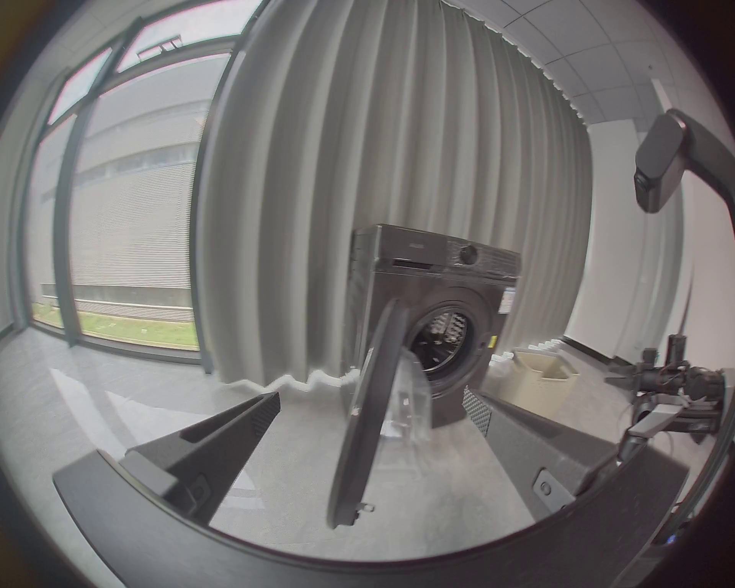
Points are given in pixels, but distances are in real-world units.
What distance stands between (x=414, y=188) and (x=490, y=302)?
0.668 m

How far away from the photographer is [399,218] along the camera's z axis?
92.2 cm

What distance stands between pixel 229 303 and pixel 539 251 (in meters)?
2.107

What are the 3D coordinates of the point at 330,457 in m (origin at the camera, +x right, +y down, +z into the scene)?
(-0.140, 0.636, 0.633)

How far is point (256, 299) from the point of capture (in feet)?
2.585

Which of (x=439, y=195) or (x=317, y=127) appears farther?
(x=439, y=195)

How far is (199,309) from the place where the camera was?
2.650 feet

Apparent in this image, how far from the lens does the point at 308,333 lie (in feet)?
3.081

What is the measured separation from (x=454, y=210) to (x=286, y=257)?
908mm

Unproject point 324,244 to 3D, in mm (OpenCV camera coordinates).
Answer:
(-190, -224, 870)

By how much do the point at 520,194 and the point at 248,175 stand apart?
1.579m

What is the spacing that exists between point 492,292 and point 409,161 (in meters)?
0.725

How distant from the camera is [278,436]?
678 mm

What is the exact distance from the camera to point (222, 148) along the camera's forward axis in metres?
0.586

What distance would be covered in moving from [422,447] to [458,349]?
457 millimetres

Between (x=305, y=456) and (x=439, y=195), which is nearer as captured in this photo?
(x=305, y=456)

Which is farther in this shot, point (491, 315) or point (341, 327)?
point (341, 327)

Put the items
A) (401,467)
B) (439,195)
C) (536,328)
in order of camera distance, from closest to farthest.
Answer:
(401,467)
(439,195)
(536,328)

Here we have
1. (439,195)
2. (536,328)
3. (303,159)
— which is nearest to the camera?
(303,159)

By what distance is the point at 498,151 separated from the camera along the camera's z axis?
90.1 cm

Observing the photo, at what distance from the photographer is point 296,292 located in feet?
2.843

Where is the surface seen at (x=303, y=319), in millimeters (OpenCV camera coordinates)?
(-293, 121, 895)

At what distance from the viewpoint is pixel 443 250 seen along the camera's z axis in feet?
1.778
